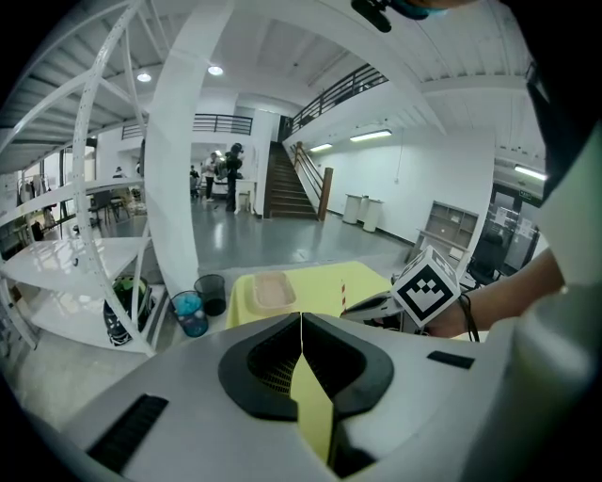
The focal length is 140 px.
Which of the surface at 285,156 and the surface at 286,227 is at the greater distance from the camera?

the surface at 285,156

Please tell me the depth of the surface at 426,168 as seen from the camera.

approx. 7 feet

Work out how far the surface at 377,226 is from the camera's viewpoint.

approx. 11 feet

What's the camera's distance to the surface at 259,224?

approx. 8 feet

Is the surface at 317,297 nearer to the camera than the surface at 292,261, or the other way round?

the surface at 317,297

